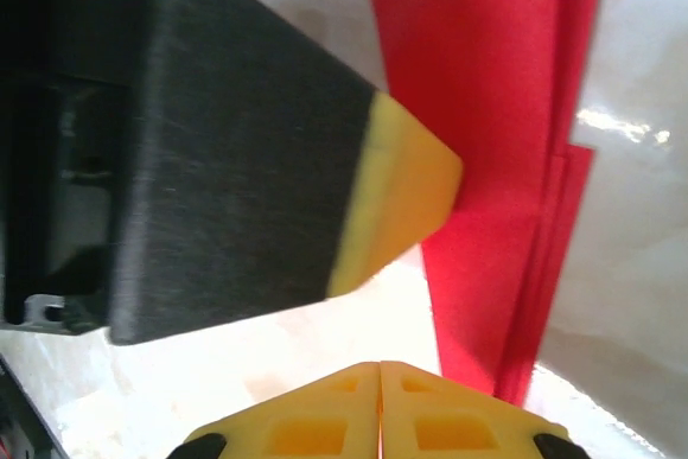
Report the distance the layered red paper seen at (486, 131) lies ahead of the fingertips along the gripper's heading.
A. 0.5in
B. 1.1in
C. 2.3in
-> B. 1.1in
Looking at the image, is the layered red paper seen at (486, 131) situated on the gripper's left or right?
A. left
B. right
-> B. right
